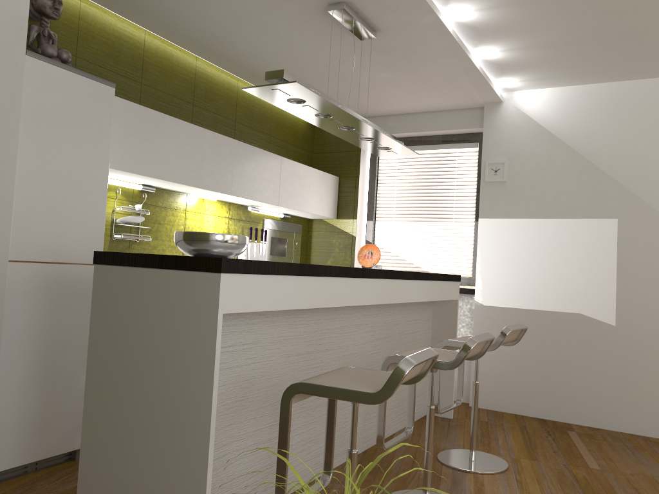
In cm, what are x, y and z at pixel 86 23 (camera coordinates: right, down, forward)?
(-152, -140, 357)

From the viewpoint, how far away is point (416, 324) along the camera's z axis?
4.29 meters

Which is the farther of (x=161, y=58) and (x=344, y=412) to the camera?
(x=161, y=58)

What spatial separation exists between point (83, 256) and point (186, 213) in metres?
1.39

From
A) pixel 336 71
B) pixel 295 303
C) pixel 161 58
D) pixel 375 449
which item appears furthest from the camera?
pixel 336 71

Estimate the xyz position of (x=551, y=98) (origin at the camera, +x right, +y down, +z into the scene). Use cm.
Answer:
(186, -125, 480)

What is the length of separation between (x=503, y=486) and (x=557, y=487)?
31 cm

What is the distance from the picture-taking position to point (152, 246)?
410 centimetres

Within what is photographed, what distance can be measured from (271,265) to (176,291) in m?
0.38

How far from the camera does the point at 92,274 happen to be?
3.12m

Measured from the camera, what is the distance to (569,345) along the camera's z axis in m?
4.61

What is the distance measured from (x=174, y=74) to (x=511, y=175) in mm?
2875

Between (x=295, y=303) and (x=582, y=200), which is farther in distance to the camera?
(x=582, y=200)

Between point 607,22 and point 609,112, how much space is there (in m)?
1.19

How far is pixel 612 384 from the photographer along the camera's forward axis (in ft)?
14.6

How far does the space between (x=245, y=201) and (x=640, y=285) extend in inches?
125

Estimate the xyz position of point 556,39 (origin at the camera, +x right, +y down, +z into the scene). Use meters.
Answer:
(1.53, -1.40, 3.84)

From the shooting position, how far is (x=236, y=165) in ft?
14.4

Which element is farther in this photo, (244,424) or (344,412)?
(344,412)

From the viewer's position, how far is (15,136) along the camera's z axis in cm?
271

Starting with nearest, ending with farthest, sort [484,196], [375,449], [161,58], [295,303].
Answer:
[295,303] < [375,449] < [161,58] < [484,196]

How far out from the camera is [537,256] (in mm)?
4770

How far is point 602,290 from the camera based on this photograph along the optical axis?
4517 mm
